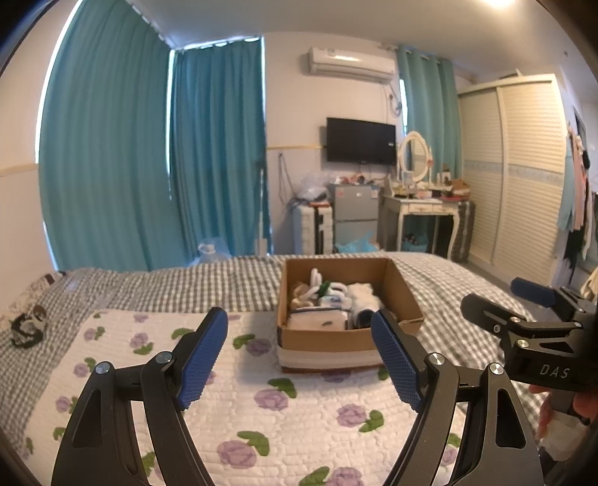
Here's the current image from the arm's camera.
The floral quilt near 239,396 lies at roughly 28 centimeters from the camera.
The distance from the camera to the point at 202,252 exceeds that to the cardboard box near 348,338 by 125 centimeters.
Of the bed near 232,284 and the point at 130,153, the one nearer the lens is the bed near 232,284.
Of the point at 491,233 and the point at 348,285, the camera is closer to the point at 348,285.
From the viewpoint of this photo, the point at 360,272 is 45 centimeters away.
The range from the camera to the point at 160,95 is 141 centimeters.
